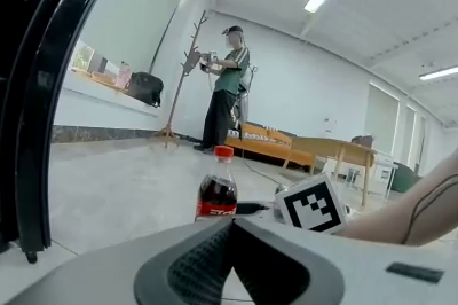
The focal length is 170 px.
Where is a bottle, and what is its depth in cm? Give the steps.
Position in the image: (216, 193)
Endpoints: (202, 182), (235, 185)
Span in the image = sqrt((235 - 202)^2 + (185 - 182)^2) = 33 px
Actual span ≈ 4.8 cm
Distance = focal length * actual span / span in the image = 170 * 4.8 / 33 = 24.7 cm
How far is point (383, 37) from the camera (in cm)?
256.9
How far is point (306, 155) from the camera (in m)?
2.780
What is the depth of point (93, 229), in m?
0.298
